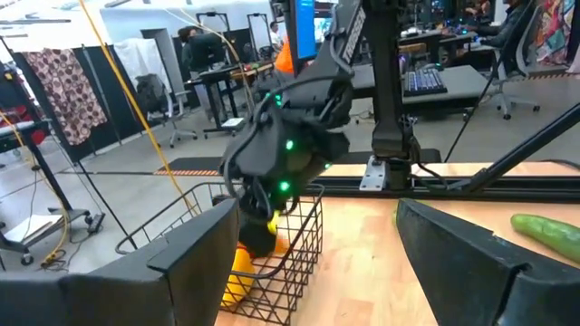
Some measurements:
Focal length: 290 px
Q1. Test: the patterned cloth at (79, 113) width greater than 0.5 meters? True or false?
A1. True.

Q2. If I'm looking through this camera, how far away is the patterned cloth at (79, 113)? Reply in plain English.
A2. Close to 4.82 meters.

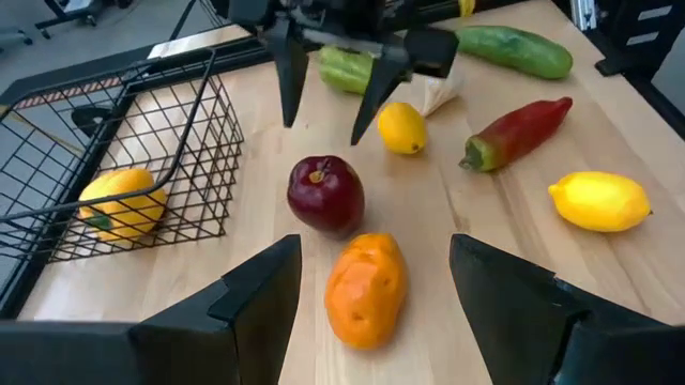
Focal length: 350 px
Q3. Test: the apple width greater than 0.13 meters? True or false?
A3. False.

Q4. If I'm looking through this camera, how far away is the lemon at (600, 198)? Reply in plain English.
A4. Close to 0.27 meters.

